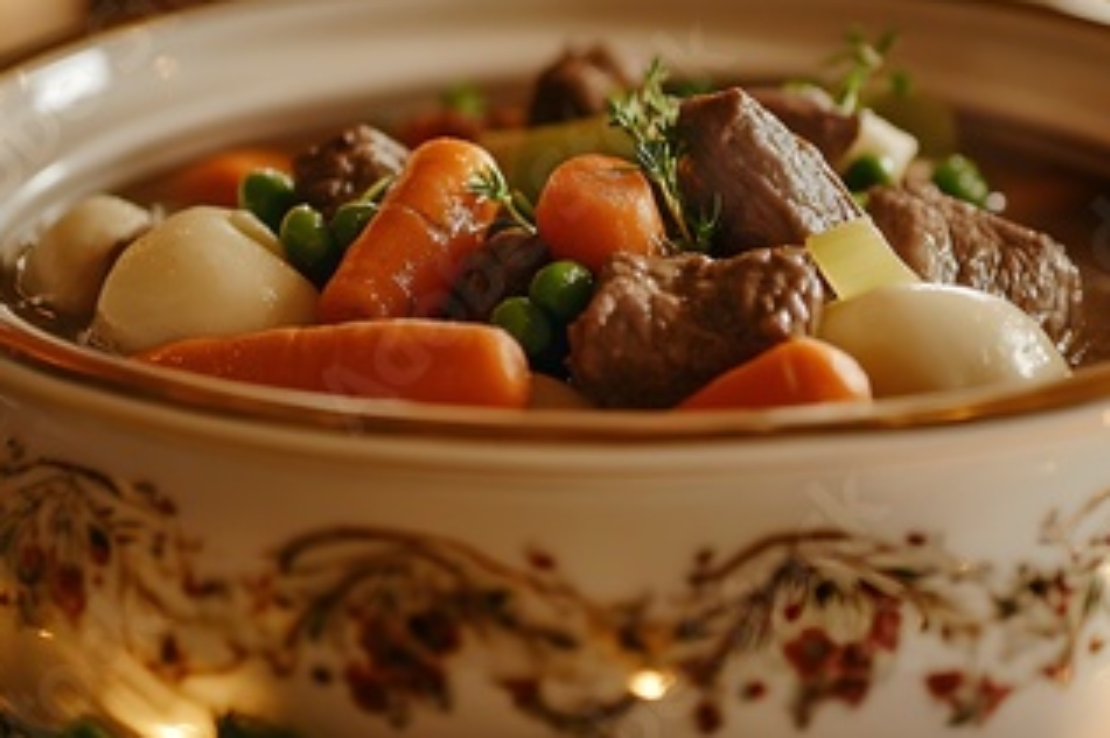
what is distance of the carrot slice located at x=369, y=362 to the camera
No need to be exact.
Answer:
about 52 cm
The chunk of beef located at x=688, y=320 length? No need to be exact.
Answer:
about 4 cm
Checking: how far is the chunk of beef located at x=688, y=320 from my camera right now? No need to be exact.
Answer:
about 51 cm
how far away is the green dill sprig located at x=663, y=155 from the camera in this shot
No need to be exact.
Answer:
about 56 cm
How long is the carrot slice located at x=369, y=362 at its longest point? No need to be exact.
Answer:
about 6 cm
